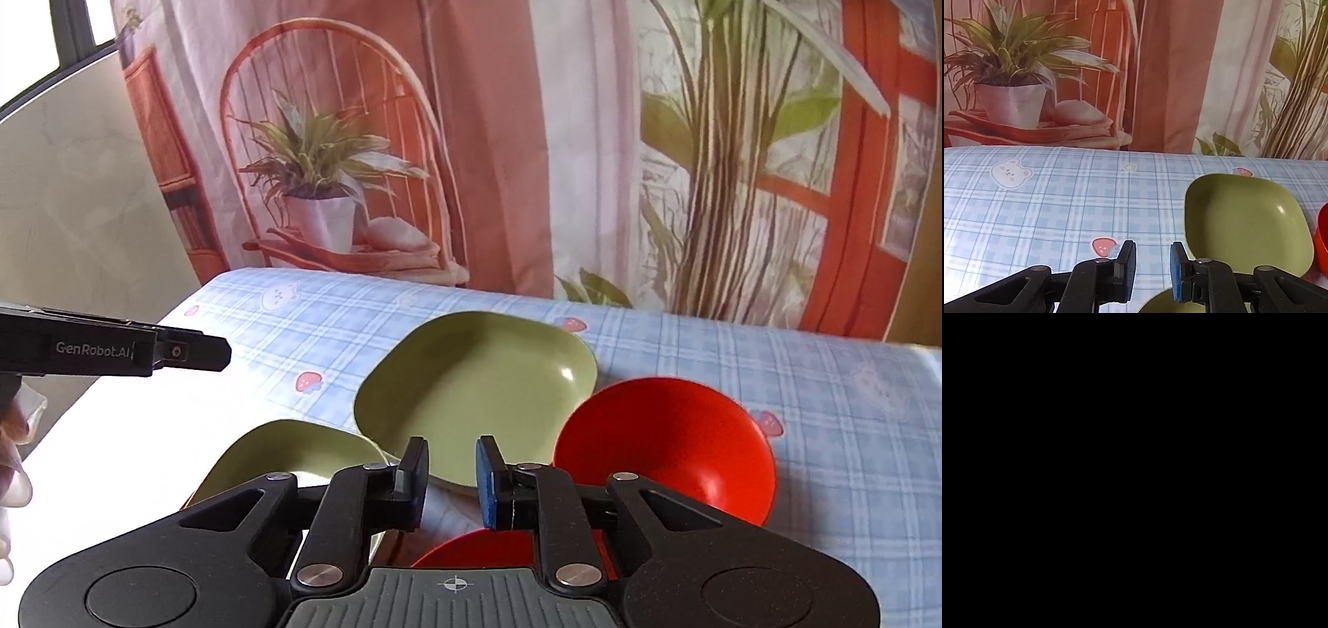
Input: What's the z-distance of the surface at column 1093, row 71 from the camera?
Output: 41.8 cm
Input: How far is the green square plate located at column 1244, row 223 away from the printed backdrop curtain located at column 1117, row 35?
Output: 29.7 cm
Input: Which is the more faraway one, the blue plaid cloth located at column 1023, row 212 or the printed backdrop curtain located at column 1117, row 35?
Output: the printed backdrop curtain
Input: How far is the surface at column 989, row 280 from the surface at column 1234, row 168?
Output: 33.5 cm
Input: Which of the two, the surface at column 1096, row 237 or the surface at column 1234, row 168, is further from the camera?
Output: the surface at column 1234, row 168
